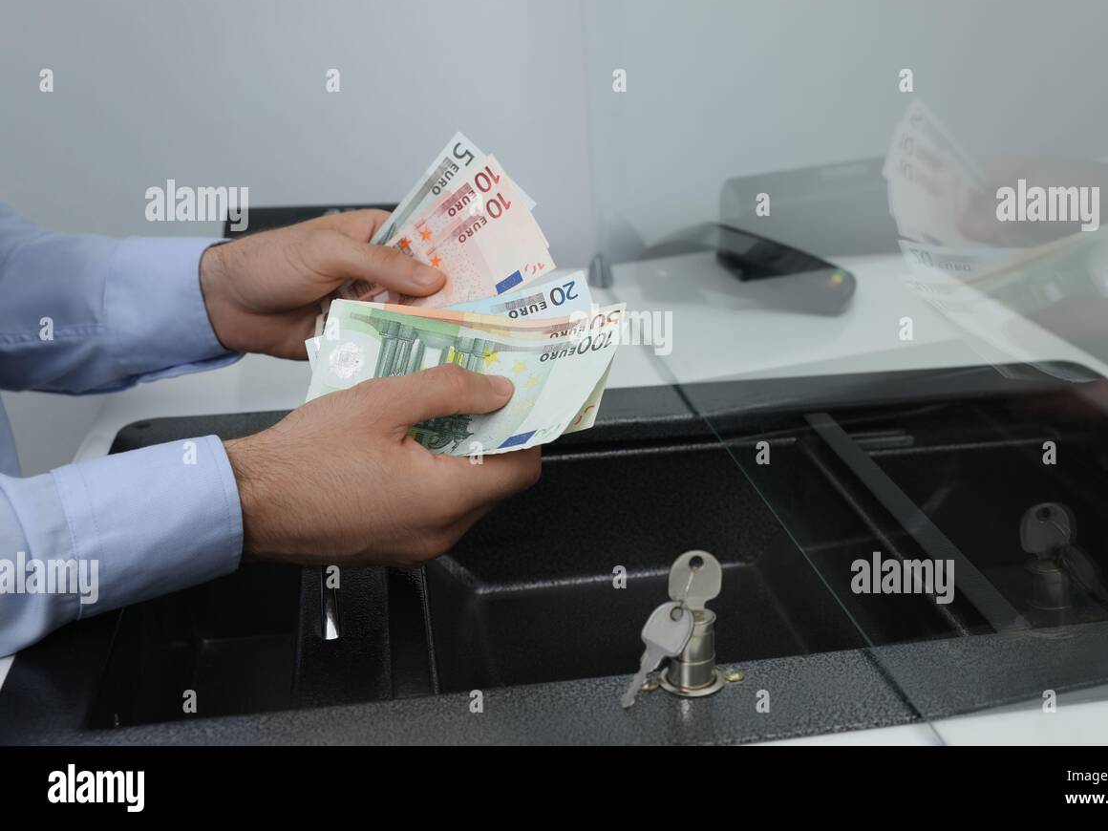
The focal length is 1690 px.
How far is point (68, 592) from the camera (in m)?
0.711
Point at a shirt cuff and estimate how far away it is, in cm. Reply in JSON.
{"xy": [154, 520], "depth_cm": 71.7}
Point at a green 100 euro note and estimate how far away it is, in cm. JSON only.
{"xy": [476, 347], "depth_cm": 84.9}
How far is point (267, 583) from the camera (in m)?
0.877
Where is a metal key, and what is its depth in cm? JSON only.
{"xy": [659, 642], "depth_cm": 65.6}
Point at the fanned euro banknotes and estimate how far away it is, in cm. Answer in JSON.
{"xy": [476, 313], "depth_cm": 85.8}
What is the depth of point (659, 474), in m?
0.948
